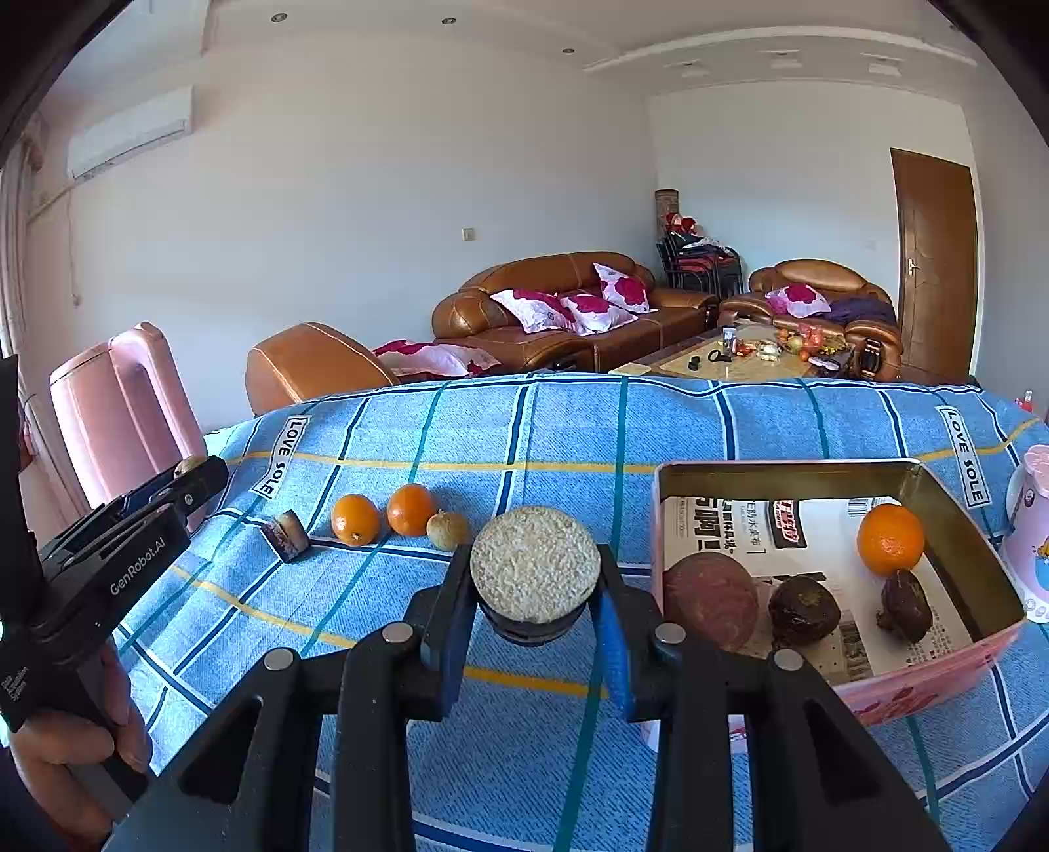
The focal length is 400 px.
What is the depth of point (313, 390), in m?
0.952
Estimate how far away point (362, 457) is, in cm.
32.5
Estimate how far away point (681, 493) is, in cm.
23.4
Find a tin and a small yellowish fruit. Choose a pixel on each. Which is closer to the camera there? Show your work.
Tin: pixel (787, 472), depth ≈ 21.1 cm
Small yellowish fruit: pixel (448, 529), depth ≈ 24.3 cm
Depths: 21.1 < 24.3
Closer to the camera: tin
